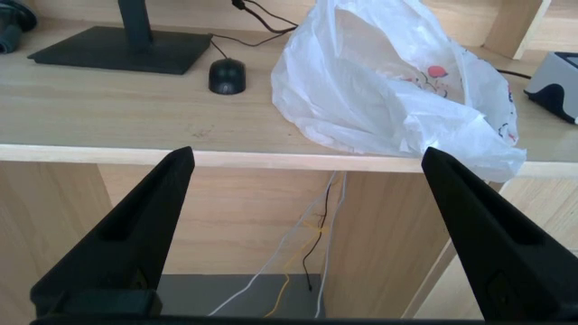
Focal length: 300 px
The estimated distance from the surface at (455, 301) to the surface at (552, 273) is 21.0 inches.
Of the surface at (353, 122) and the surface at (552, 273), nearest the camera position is the surface at (552, 273).
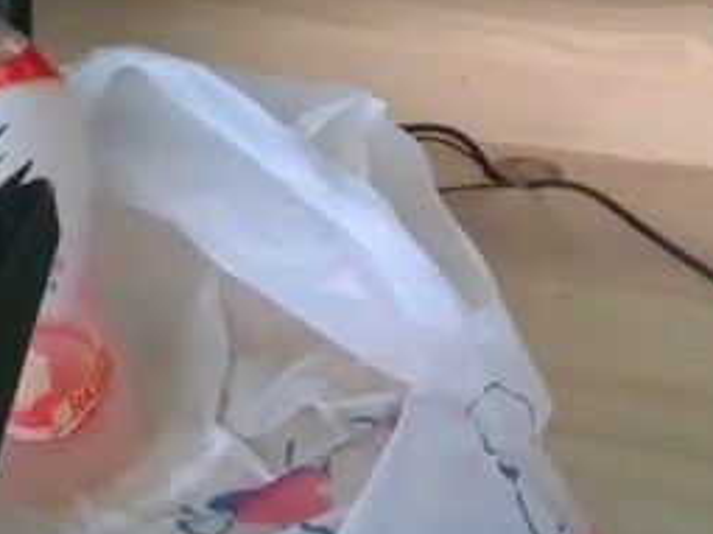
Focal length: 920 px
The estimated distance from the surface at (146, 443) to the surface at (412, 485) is 5.9 inches.
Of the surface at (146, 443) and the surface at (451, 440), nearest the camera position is the surface at (451, 440).
